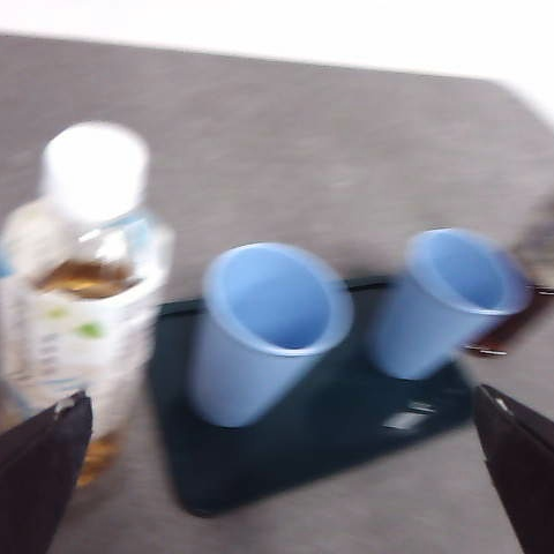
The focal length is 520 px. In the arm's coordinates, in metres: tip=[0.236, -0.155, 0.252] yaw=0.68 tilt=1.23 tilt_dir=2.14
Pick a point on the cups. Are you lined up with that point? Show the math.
Cups: at (266, 329)
Where the gripper would land, going straight down: below the image
Offset right in the image ≈ 0.034 m
Offset up in the image ≈ 0.179 m
Image right, in the arm's axes = (cos(yaw), sin(yaw)) = (cos(0.68), sin(0.68)) = (0.778, 0.629)
Image up, in the arm's axes = (-sin(yaw), cos(yaw)) = (-0.629, 0.778)
Move = offset right × image right + offset up × image up = 0.034 × (0.778, 0.629) + 0.179 × (-0.629, 0.778) = (-0.086, 0.161) m
New position = tip + move = (0.236, -0.155) + (-0.086, 0.161) = (0.150, 0.006) m
Distance to move = √((-0.086)² + 0.161²) = 0.183 m
Lined up (within 0.02 m)? 0.183 ≥ 0.02, so no
